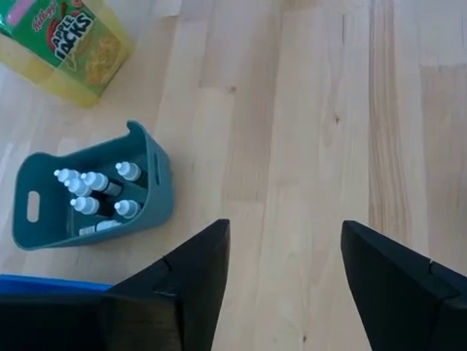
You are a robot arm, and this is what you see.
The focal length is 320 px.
With 30 centimetres more along my pointing direction, would I still be short of the grey-blue tray seen at (39, 211)? (yes/no) no
Horizontal alignment with the grey-blue tray seen at (39, 211) requires moving which way, left or right? Left, judging by the image.
